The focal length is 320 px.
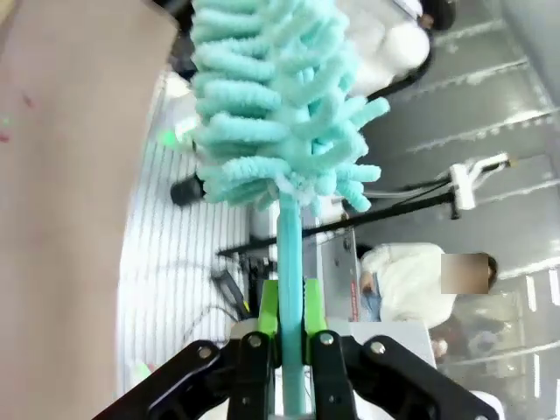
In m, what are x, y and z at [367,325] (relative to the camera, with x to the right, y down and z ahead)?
(0.192, 0.239, 0.712)

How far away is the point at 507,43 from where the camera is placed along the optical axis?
2349 millimetres

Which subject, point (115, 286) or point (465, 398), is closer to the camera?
point (465, 398)

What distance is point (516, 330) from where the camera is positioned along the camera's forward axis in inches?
74.14

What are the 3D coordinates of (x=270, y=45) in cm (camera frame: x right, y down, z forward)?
(-0.7, -7.6, 11.9)

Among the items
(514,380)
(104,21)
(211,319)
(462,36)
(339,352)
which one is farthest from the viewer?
(462,36)

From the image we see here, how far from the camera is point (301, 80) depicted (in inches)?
4.64

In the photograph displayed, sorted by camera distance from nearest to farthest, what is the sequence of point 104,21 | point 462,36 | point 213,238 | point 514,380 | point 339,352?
1. point 339,352
2. point 104,21
3. point 213,238
4. point 514,380
5. point 462,36

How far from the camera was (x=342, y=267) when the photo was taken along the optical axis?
1.227 meters

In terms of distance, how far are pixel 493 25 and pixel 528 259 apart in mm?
2513

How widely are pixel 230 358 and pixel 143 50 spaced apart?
0.834 m

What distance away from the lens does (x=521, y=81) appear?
7.332ft

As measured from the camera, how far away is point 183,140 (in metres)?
0.940

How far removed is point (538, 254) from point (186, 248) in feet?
8.193

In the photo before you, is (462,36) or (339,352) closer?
(339,352)

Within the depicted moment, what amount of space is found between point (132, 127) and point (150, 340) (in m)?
0.508

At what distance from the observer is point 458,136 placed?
2518 mm

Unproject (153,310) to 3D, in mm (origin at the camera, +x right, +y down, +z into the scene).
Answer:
(-337, 216, 734)

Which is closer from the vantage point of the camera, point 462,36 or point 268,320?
point 268,320

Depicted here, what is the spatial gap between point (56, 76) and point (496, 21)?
3911mm

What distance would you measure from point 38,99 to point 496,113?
315.9 cm

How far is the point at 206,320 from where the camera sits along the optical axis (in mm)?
864

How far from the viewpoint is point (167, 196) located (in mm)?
881
